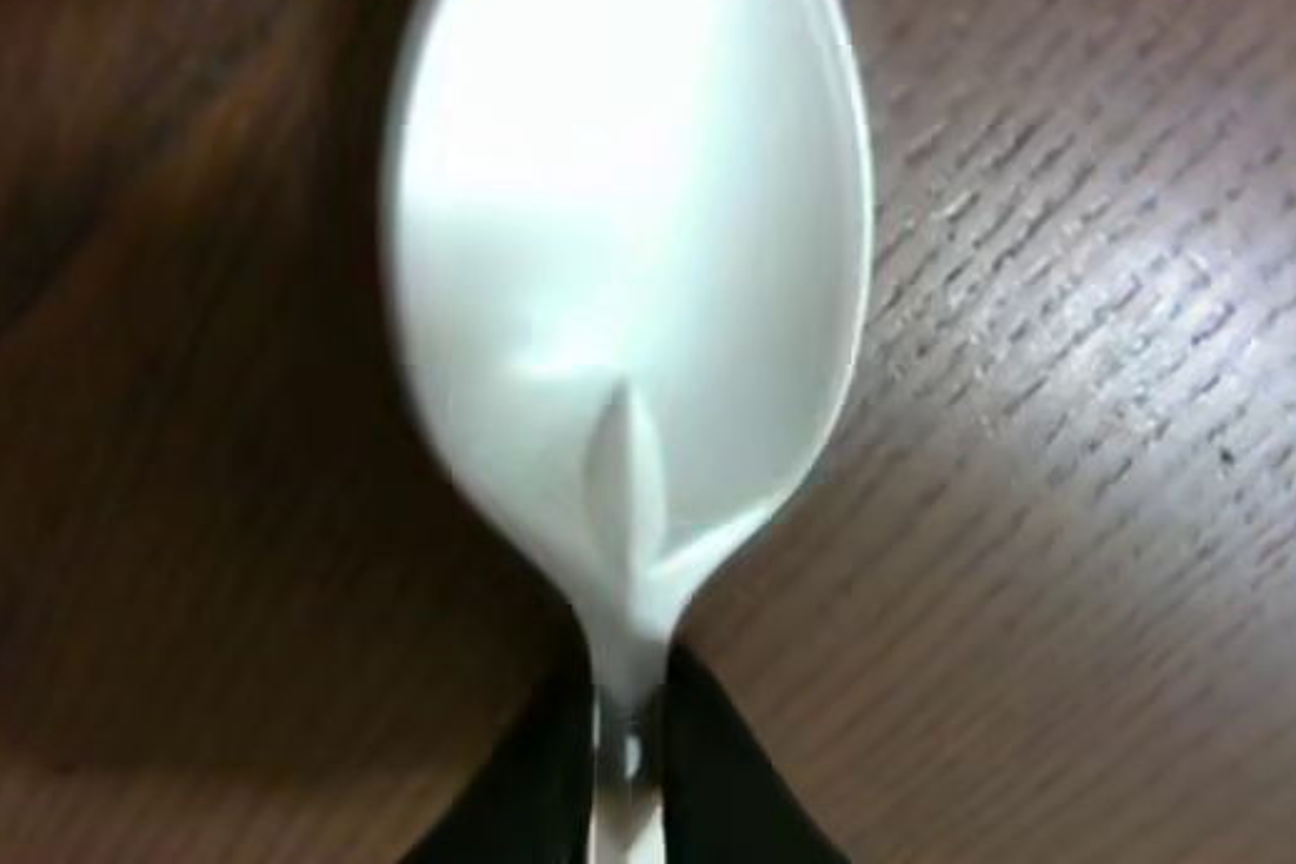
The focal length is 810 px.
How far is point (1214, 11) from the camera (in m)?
0.068
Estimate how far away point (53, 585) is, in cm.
8.9
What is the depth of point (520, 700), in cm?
9.6
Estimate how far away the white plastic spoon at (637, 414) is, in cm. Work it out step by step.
Physical size ≈ 4.2 cm
Edge pixels: (418, 414), (837, 414)
Apparent size = 837 - 418 = 419 px
Depth = focal length × physical size / apparent size = 810 × 4.2 / 419 = 8.1 cm
